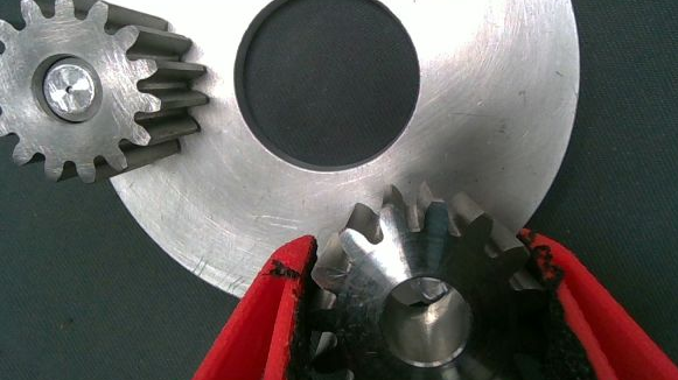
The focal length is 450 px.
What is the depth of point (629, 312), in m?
0.14
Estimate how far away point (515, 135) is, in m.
0.12
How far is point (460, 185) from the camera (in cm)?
12.6
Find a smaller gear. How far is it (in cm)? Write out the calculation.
Position in the image: (428, 289)
Endpoints: (317, 300), (543, 300)
Span in pixels = 543 - 317 = 226 px
Real span ≈ 4.0 cm
Distance from the camera = focal length · real span / span in pixels = 450 · 4.0 / 226 = 8.0 cm
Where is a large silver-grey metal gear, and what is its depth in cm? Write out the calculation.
Position in the image: (97, 95)
Endpoints: (103, 2), (103, 177)
Span in pixels = 177 - 2 = 175 px
Real span ≈ 3.9 cm
Distance from the camera = focal length · real span / span in pixels = 450 · 3.9 / 175 = 10.0 cm
